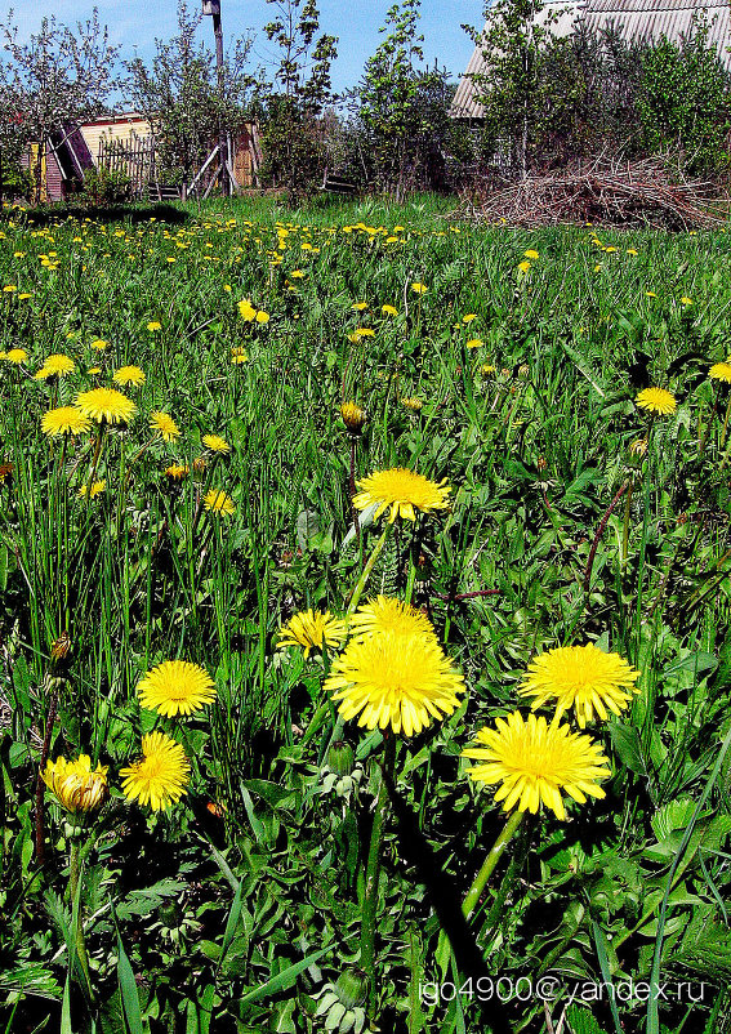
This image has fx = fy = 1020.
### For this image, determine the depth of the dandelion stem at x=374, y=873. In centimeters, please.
About 33.0 cm from the camera.

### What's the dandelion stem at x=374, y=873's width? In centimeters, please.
My estimate is 0.4 cm.

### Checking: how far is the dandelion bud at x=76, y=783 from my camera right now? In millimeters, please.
328 mm or so.

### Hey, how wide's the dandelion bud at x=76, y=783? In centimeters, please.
About 2.2 cm across.

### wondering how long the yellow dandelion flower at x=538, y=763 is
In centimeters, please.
I'd guess 4.7 cm.

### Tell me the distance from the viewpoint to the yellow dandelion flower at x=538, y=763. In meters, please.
Roughly 0.324 m.

